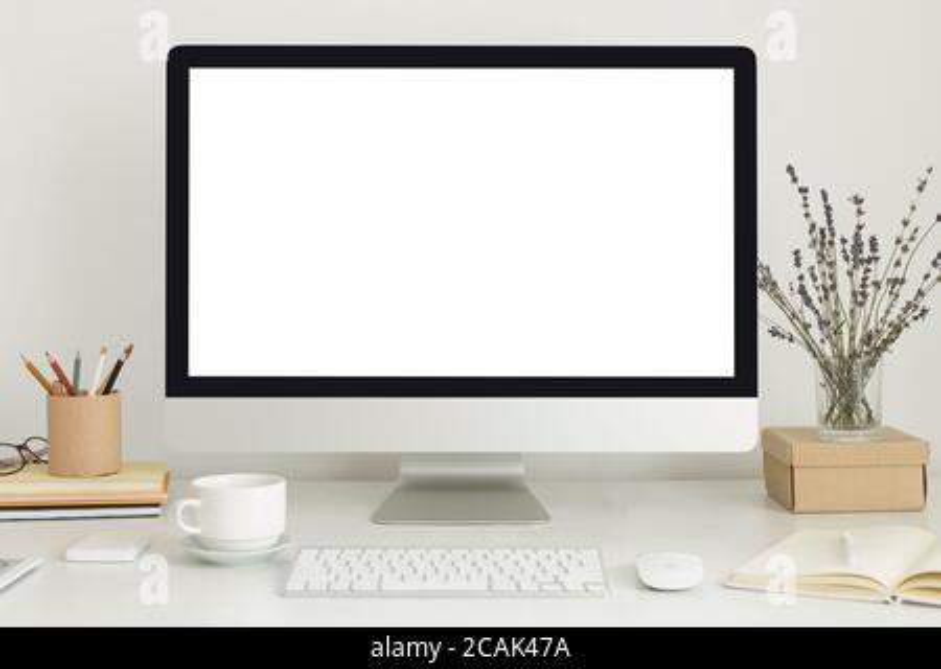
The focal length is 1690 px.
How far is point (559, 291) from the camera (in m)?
1.75
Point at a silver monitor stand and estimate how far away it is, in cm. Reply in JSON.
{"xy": [461, 492], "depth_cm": 185.7}
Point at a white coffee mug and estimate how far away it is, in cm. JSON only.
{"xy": [235, 511], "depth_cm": 157.6}
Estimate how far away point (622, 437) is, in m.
1.74
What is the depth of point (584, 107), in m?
1.75
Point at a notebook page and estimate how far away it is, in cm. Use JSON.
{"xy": [835, 559], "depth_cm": 155.2}
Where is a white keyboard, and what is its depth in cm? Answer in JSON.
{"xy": [448, 573], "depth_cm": 151.3}
